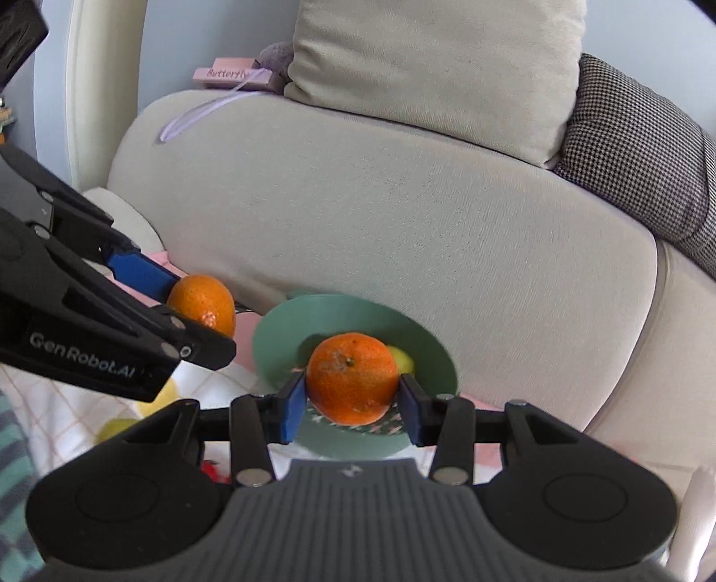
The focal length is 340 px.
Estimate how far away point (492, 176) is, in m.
0.357
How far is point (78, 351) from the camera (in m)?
0.063
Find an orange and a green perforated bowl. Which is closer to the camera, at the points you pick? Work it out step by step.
Orange: at (351, 372), depth ≈ 12.9 cm
Green perforated bowl: at (287, 336), depth ≈ 36.1 cm
Comparison: 12.9 < 36.1
Closer: orange
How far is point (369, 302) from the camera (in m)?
0.381
